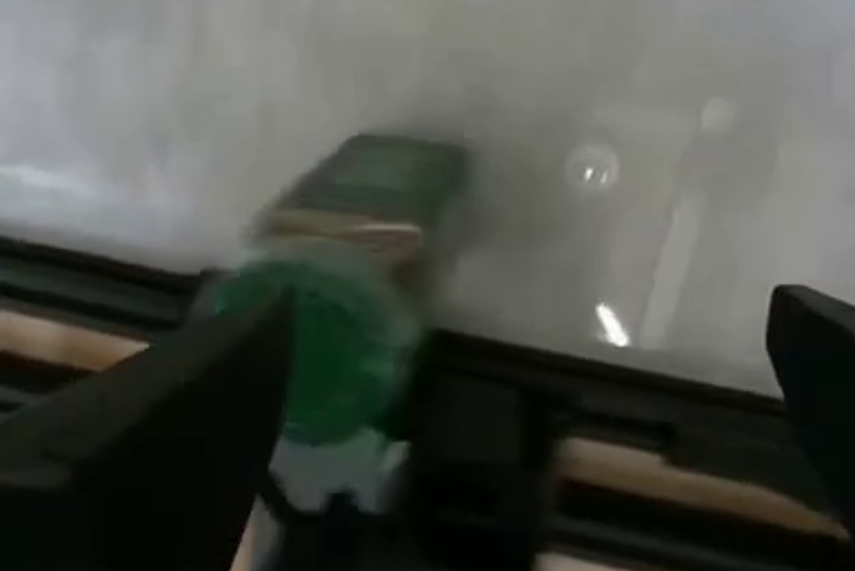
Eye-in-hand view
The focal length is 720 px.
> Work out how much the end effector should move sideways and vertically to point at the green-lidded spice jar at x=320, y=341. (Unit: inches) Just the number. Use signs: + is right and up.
(-1.6, -1.0)
